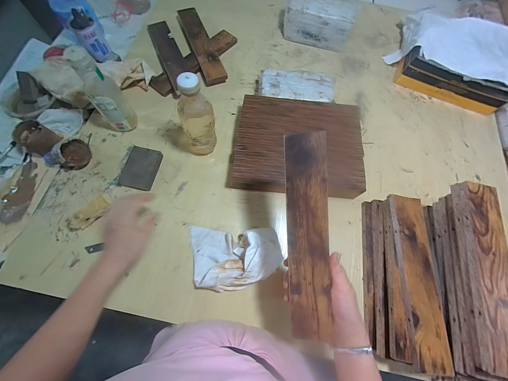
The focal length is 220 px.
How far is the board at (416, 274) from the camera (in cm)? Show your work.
Endpoints: (401, 196), (435, 376)
Real size ≈ 34.7 cm
Size in the image = √((435 - 401)² + (376 - 196)²) = 183 px
Depth = focal length × real size / size in the image = 220 × 34.7 / 183 = 41.7 cm
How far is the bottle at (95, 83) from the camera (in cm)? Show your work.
Endpoints: (67, 47), (132, 130)
Real size ≈ 23.2 cm
Size in the image = √((132 - 67)² + (130 - 47)²) = 105 px
Depth = focal length × real size / size in the image = 220 × 23.2 / 105 = 48.6 cm
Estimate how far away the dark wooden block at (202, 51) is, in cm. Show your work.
Endpoints: (186, 8), (218, 84)
Real size ≈ 25.1 cm
Size in the image = √((218 - 186)² + (84 - 8)²) = 82 px
Depth = focal length × real size / size in the image = 220 × 25.1 / 82 = 67.3 cm
